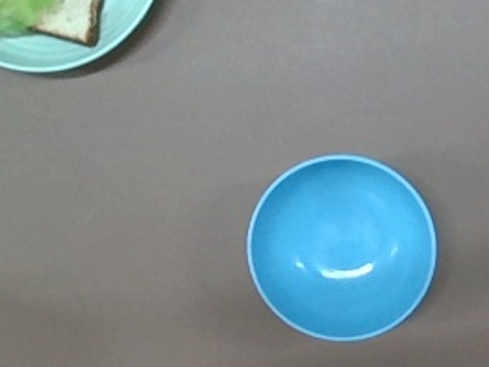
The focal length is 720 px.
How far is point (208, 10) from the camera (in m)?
0.541
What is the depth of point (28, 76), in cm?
55.4
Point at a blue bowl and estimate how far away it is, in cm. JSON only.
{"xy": [339, 234], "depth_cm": 54.8}
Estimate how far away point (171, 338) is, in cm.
58.4
